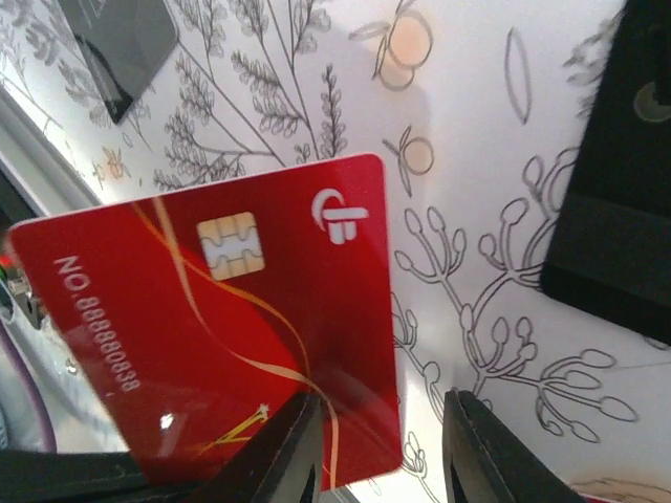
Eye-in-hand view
Q1. What's farther from the viewpoint: the red credit card at pixel 216,314 or the point at 176,183?
A1. the point at 176,183

Q2. Find the depth of the point at 60,81. Round it.
A2. 18 cm

Q3. What depth does the camera see the point at 533,462 at? Round it.
A3. 6 cm

Q4. How far would I have to move to get from the red credit card at pixel 216,314 to the point at 447,38 in a straight line? Round it.
A4. 6 cm

